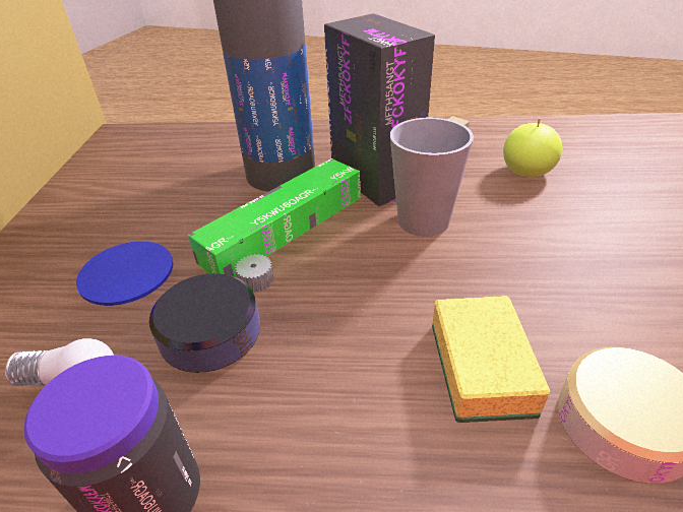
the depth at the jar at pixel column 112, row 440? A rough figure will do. In this image, the depth of the jar at pixel column 112, row 440 is roughly 0.23 m.
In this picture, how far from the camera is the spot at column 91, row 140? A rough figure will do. The photo places the spot at column 91, row 140 at a depth of 0.71 m.
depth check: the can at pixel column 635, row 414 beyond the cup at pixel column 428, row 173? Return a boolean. False
